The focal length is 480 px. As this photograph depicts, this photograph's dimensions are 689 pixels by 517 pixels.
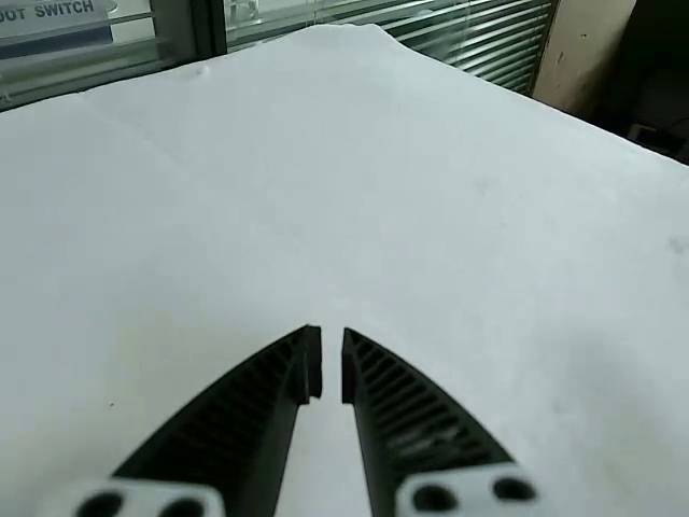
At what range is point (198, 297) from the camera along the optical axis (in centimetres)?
25.3

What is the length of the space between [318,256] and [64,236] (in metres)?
0.144

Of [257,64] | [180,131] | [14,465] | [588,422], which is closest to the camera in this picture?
[14,465]

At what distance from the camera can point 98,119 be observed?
365 millimetres

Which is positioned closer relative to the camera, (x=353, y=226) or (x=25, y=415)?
(x=25, y=415)

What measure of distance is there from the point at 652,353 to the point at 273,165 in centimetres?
25.5

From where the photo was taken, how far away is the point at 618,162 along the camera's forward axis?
38.5 cm

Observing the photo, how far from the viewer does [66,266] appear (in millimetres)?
260

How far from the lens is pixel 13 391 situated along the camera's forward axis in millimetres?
207

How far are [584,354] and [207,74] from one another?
1.206 ft

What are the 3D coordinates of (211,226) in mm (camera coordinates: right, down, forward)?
(-81, -18, 292)

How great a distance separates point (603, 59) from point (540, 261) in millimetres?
1225

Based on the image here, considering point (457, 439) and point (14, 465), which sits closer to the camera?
point (457, 439)

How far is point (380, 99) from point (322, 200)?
0.498 ft

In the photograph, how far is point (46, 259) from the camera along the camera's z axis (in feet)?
0.862

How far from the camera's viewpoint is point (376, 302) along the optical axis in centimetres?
26.1

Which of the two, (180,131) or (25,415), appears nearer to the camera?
(25,415)

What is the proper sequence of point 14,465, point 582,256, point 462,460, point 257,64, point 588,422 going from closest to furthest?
point 462,460 < point 14,465 < point 588,422 < point 582,256 < point 257,64

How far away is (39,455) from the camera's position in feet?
0.622

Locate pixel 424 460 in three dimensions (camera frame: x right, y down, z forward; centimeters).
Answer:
(1.3, 3.4, 8.1)

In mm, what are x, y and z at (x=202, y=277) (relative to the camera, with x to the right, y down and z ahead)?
(-77, 11, 262)

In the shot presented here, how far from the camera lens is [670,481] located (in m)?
0.204

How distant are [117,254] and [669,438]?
28.9 centimetres
